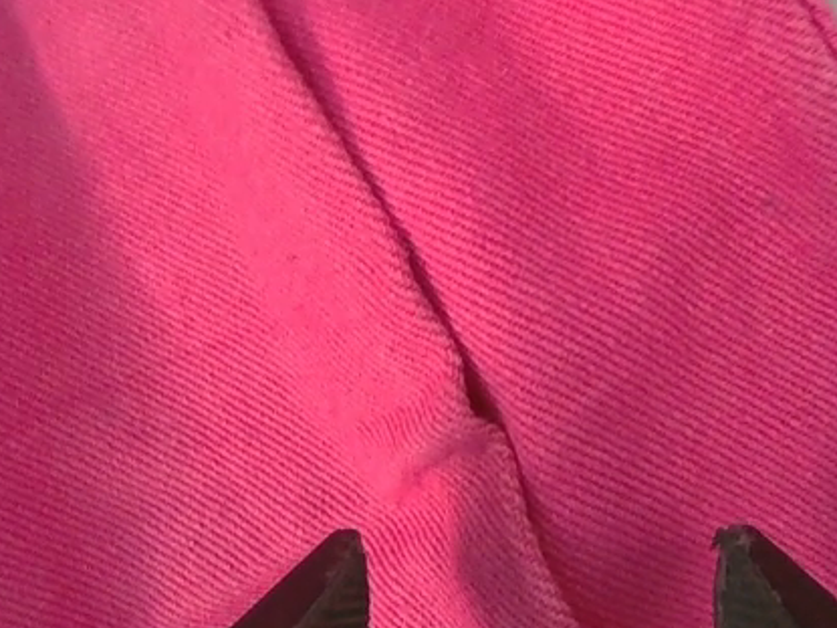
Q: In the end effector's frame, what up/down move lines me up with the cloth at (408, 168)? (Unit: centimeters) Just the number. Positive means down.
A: -3.9
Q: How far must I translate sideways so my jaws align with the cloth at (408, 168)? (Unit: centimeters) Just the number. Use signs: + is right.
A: -1.8
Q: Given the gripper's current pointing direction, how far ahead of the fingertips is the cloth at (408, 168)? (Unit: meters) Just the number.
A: 0.034
